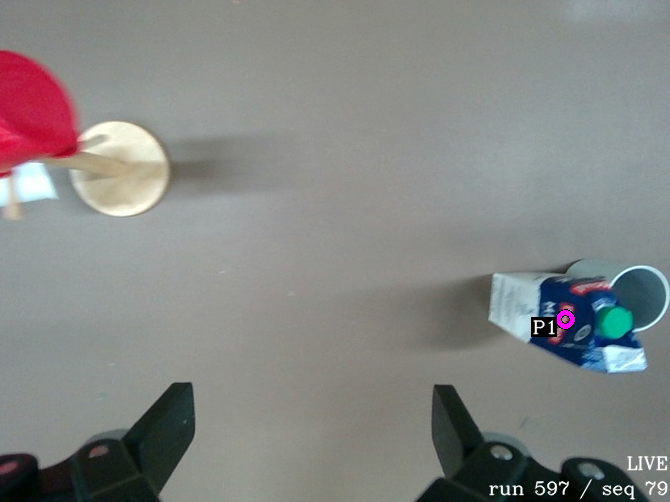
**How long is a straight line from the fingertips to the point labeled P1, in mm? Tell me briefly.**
Estimated at 361 millimeters.

